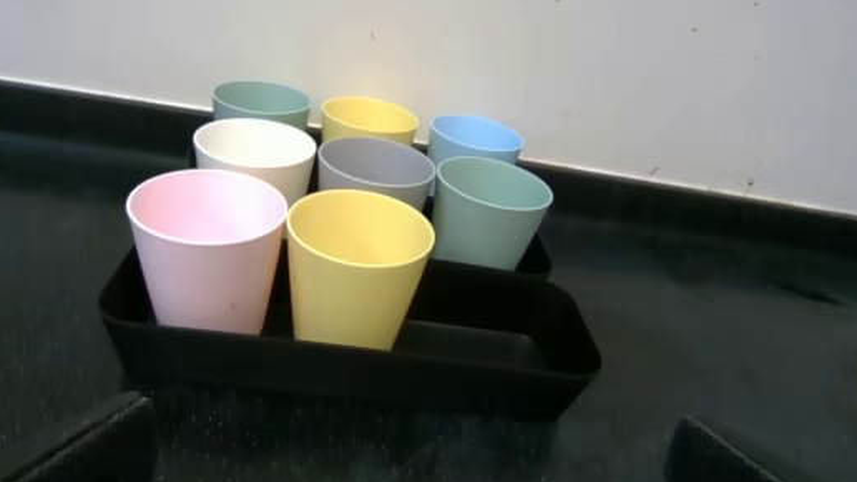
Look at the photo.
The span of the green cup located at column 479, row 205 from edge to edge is 0.066 metres.
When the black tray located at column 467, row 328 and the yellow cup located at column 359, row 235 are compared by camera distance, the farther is the black tray.
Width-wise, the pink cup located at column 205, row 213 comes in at 0.065 metres.
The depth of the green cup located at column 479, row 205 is 0.322 metres.
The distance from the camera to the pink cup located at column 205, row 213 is 0.294 metres.
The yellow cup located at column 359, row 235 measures 0.065 metres across.
